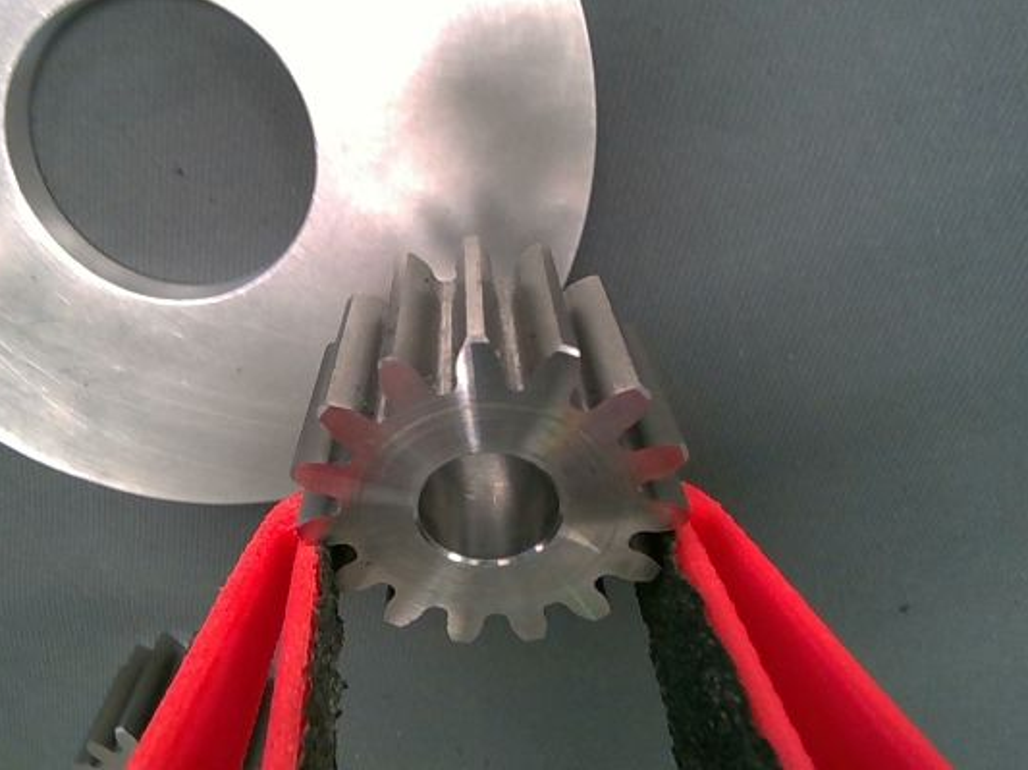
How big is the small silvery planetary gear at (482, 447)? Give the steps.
True size ~ 3.8 cm
Edges: (309, 537), (635, 370)
Size in the image = sqrt((635 - 309)**2 + (537 - 370)**2) = 366 px
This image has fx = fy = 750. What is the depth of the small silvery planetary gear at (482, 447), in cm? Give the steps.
Distance = focal length * true size / size in the image = 750 * 3.8 / 366 = 7.8 cm
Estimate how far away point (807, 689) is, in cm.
6.6
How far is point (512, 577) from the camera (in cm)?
8.3
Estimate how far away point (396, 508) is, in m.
0.08
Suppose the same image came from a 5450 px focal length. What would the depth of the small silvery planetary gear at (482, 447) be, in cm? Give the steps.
Distance = focal length * true size / size in the image = 5450 * 3.8 / 366 = 56.6 cm
